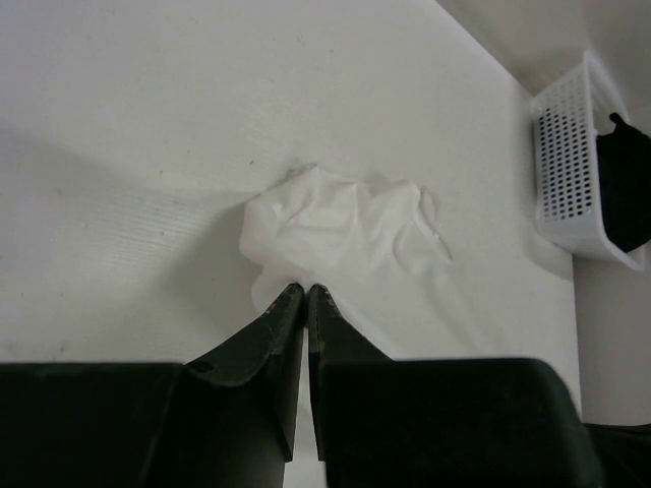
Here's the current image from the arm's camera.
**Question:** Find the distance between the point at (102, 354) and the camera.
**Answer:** 253 mm

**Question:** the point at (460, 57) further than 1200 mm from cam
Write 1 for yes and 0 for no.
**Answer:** 0

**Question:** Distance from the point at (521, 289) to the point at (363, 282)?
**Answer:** 351 mm

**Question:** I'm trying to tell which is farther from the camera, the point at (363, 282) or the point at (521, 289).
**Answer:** The point at (521, 289)

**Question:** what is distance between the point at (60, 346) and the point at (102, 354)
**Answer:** 24 mm

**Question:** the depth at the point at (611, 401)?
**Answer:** 711 mm

